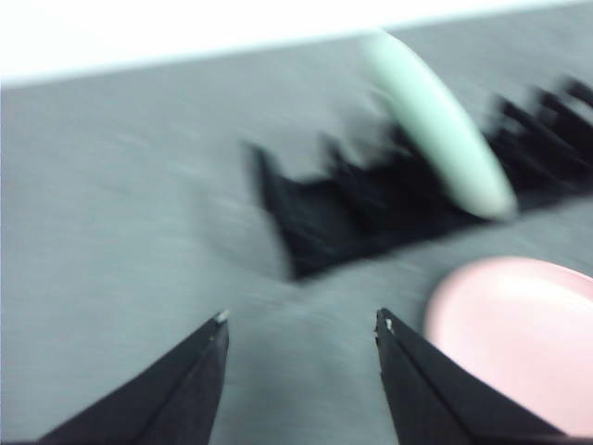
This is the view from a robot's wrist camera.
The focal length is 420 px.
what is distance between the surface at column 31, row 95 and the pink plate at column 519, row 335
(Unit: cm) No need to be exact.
70 cm

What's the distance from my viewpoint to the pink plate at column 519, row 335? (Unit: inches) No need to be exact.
14 in

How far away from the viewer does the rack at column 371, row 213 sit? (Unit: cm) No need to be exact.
40 cm

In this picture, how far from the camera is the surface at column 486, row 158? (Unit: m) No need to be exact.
0.32 m

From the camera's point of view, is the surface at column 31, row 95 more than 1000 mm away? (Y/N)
N

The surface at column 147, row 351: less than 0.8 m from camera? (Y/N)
Y

